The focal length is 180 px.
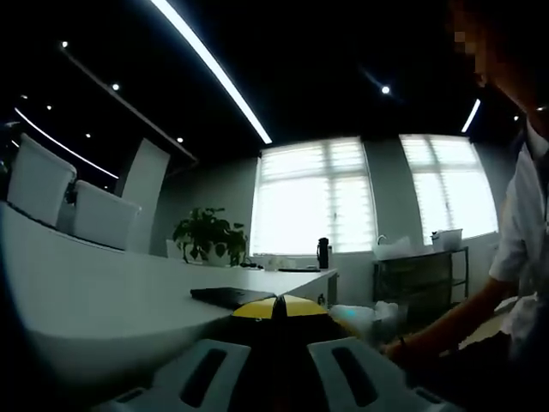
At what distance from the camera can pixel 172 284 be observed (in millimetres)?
146

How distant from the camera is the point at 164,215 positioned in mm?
3396

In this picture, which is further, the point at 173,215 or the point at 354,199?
the point at 173,215

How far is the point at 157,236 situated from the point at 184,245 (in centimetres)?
325.1

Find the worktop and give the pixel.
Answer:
(102, 283)

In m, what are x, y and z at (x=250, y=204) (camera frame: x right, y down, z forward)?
(-0.450, -0.064, 2.757)

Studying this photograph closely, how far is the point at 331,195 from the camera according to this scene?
2430mm

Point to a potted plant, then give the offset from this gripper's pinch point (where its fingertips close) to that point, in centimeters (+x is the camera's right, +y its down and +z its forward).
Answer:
(208,234), offset (-37.1, 8.5, 76.8)

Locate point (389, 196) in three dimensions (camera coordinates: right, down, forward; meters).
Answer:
(1.462, -0.159, 2.101)

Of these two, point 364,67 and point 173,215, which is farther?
point 173,215

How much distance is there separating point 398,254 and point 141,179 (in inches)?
144.99

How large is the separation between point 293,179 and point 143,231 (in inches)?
103.24

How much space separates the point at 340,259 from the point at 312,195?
965 mm

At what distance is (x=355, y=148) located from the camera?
2.524 m

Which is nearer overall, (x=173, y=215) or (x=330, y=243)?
(x=330, y=243)

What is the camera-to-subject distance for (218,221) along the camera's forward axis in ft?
3.157

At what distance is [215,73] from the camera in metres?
1.436

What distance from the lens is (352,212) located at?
225.8cm

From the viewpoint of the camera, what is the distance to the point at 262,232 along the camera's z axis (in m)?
2.594
